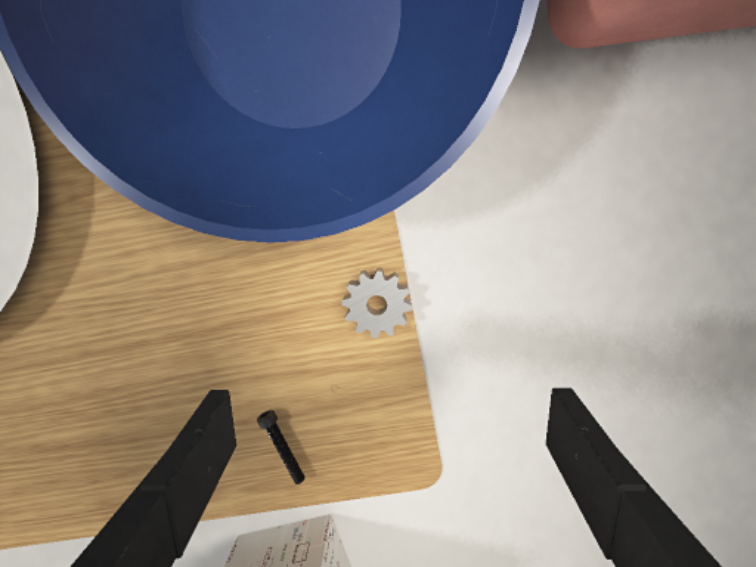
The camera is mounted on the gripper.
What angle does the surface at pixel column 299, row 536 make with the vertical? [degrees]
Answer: 0 degrees.
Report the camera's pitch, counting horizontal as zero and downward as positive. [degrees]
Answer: 76 degrees.
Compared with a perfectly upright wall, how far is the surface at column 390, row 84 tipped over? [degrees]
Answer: 40 degrees.
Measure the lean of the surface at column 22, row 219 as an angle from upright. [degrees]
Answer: 65 degrees.
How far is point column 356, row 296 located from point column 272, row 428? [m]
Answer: 0.080 m.
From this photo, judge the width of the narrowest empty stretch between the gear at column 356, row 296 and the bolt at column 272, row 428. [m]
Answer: 0.060 m.
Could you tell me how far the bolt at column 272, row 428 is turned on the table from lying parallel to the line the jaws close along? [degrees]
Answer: 68 degrees.
